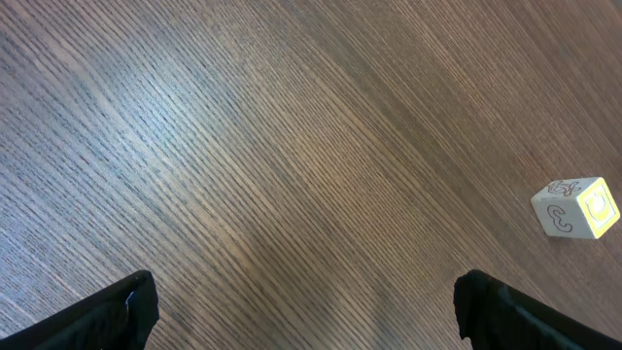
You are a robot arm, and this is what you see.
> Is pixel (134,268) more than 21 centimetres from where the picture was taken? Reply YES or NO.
NO.
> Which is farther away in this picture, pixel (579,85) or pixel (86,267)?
pixel (579,85)
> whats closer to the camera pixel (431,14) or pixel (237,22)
Pixel (237,22) is closer.
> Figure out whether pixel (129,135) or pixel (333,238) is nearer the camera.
Pixel (129,135) is nearer the lens.
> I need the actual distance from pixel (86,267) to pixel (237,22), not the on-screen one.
Close to 14.3 centimetres.
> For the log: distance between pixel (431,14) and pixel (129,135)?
The distance is about 20.6 centimetres.
